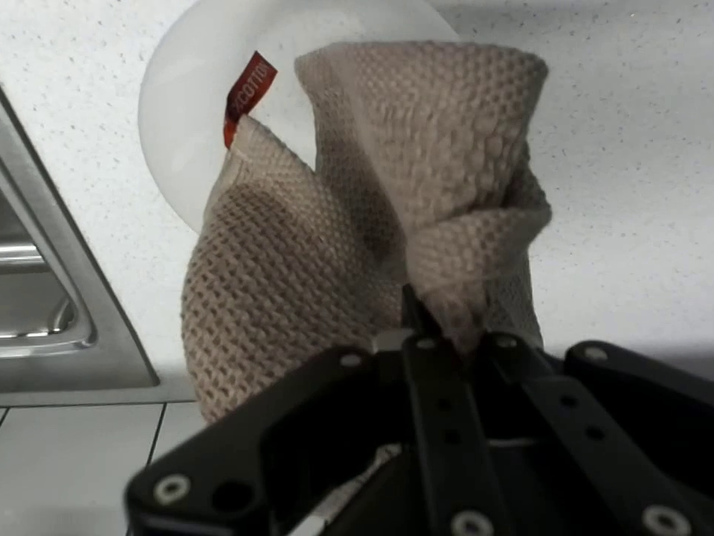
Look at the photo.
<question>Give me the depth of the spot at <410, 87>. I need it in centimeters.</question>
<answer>14.5 centimeters</answer>
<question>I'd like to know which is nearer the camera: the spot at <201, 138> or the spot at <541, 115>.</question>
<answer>The spot at <201, 138></answer>
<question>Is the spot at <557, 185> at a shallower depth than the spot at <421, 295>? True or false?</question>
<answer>False</answer>
